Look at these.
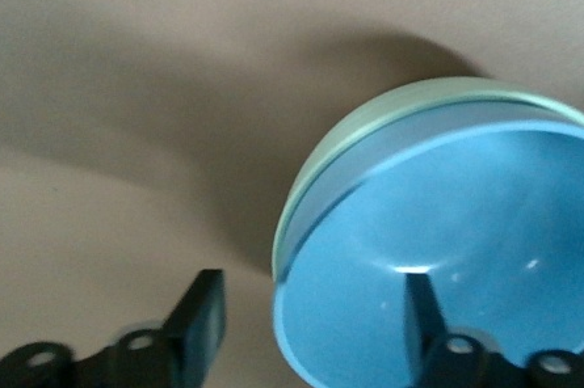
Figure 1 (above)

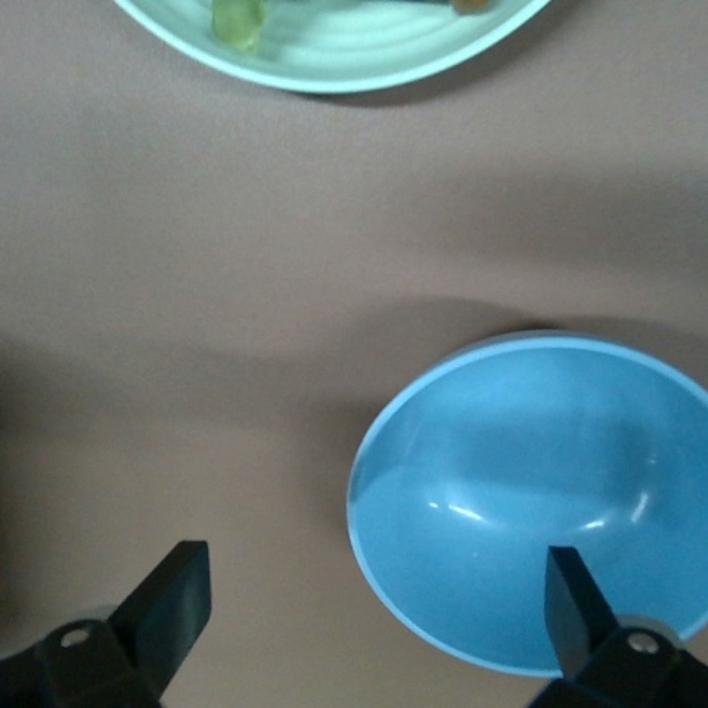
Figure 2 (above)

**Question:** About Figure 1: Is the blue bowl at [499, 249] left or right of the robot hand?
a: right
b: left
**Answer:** a

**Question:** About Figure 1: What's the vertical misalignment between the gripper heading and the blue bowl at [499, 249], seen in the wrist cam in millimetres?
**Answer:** 2 millimeters up

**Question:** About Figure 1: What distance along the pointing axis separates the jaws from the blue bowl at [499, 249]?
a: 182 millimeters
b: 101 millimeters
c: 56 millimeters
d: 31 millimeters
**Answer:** c

